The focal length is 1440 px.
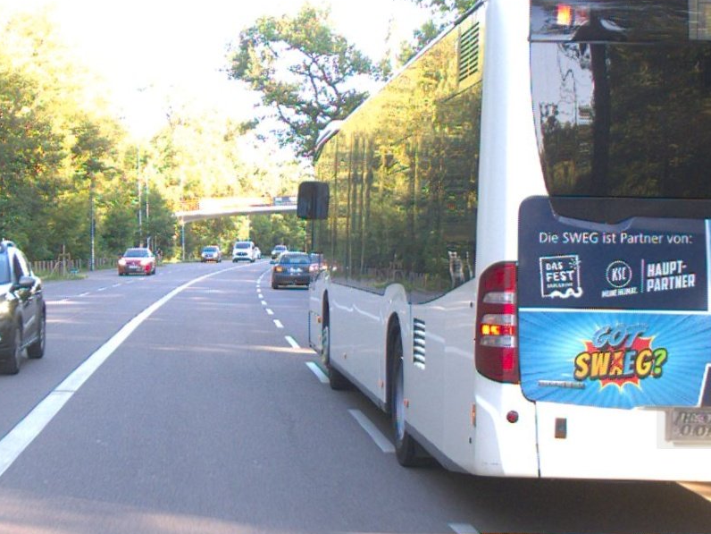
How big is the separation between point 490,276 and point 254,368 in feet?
41.3

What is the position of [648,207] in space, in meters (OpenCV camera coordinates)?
(1.32, -0.26, 6.74)

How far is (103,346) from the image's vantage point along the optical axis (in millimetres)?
23643

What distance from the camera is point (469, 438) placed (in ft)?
26.7

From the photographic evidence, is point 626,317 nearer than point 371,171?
Yes

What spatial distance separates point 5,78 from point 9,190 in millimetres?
5155

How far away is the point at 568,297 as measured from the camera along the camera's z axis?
6.78 metres

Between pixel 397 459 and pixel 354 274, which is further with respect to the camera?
pixel 354 274

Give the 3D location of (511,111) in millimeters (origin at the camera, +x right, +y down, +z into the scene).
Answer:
(755, -722, 7140)

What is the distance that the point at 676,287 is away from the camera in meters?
6.79

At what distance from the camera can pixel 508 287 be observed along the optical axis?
23.7ft

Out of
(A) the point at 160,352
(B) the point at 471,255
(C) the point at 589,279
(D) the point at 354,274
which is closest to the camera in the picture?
(C) the point at 589,279

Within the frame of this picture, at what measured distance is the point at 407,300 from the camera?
10.5 m

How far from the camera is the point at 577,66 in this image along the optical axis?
22.1ft

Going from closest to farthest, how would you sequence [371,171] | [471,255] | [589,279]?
1. [589,279]
2. [471,255]
3. [371,171]

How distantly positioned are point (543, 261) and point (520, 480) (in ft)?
3.20

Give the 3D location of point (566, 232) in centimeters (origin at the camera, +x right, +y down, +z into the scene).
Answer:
(96, -15, 674)

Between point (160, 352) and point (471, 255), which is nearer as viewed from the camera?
point (471, 255)

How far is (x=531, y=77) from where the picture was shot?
22.4ft

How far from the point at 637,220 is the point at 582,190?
283 mm

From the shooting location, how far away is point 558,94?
22.1ft

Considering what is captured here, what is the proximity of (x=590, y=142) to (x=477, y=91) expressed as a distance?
1.58 metres

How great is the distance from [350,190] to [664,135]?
8209 mm
